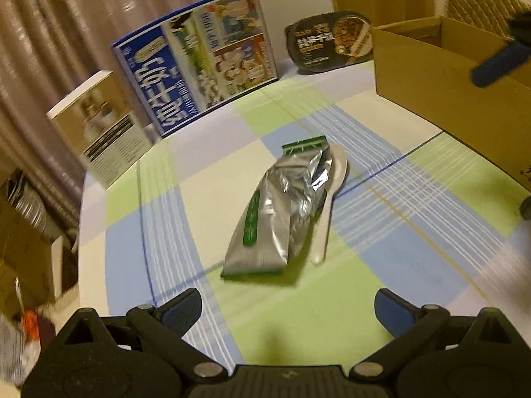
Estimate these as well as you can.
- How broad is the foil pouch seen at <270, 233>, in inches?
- 2.6 in.
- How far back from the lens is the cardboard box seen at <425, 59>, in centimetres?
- 29.6 cm.
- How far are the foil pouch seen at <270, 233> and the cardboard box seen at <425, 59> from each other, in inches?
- 12.4 in.
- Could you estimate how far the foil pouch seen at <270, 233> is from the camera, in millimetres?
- 263 mm.
